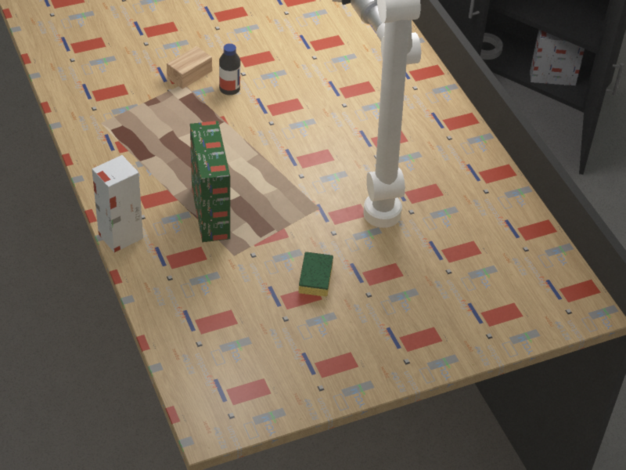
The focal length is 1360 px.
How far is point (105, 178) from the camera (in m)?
2.776
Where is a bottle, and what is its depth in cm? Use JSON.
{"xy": [229, 70], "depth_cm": 321.2}
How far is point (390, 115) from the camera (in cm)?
279.6
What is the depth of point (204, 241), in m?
2.937
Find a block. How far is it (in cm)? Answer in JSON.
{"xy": [189, 67], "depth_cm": 325.7}
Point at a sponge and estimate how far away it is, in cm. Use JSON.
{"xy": [315, 274], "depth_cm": 285.2}
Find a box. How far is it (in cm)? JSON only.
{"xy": [117, 203], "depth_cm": 281.0}
